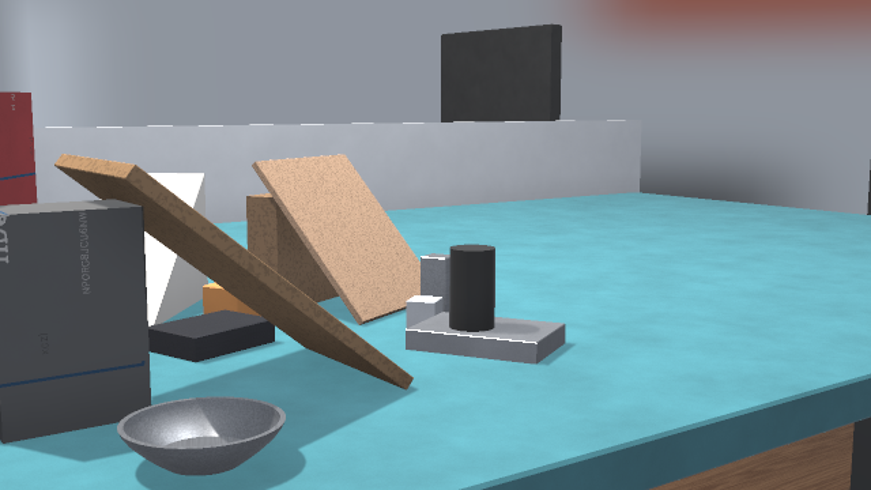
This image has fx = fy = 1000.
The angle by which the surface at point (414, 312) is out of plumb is 0°.
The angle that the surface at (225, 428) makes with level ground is 40°.
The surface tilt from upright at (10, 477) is 90°.
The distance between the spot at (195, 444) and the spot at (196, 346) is 183 mm.
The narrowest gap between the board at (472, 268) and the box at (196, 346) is 99 mm.
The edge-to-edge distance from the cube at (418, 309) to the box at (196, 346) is 104 mm.
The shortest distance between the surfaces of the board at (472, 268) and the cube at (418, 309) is 4 mm.
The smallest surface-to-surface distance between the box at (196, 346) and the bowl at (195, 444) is 154 mm.
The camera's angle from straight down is 82°.
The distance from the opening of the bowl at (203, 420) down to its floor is 16 mm.
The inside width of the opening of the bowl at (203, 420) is 74 mm.
